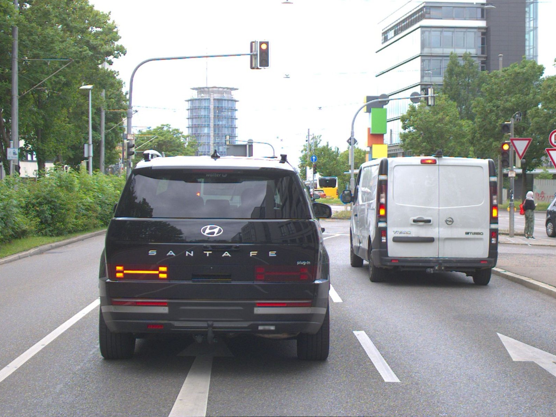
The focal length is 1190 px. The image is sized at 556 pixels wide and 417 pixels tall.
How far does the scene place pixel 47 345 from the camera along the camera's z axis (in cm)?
1093

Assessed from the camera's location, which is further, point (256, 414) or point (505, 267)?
point (505, 267)

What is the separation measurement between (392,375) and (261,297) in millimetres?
1497

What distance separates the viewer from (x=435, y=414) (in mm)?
7868

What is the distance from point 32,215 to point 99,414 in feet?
69.7

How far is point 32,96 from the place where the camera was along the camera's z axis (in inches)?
2293

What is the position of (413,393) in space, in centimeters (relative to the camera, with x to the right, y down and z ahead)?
(98, 133, 863)

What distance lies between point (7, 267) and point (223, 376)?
46.3 ft

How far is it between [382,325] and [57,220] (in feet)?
64.0

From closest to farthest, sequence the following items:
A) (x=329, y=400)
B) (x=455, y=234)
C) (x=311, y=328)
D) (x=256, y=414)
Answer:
(x=256, y=414), (x=329, y=400), (x=311, y=328), (x=455, y=234)

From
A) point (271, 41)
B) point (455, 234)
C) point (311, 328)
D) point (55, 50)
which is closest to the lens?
point (311, 328)

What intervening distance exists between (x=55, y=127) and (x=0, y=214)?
40.8 meters

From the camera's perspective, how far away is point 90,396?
334 inches

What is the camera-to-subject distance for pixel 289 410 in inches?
314

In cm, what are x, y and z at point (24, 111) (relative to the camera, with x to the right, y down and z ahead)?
(-1158, -441, 5438)

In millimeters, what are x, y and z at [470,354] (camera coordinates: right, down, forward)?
(1725, 1295, 10649)

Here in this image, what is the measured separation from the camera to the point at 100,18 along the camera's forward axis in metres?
70.0

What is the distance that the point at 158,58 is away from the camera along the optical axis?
139 feet

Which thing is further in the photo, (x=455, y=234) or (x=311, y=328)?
(x=455, y=234)

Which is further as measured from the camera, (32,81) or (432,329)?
(32,81)

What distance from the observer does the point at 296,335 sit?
8.82 m

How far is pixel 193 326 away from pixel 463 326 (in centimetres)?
476

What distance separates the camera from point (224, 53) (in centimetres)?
4168
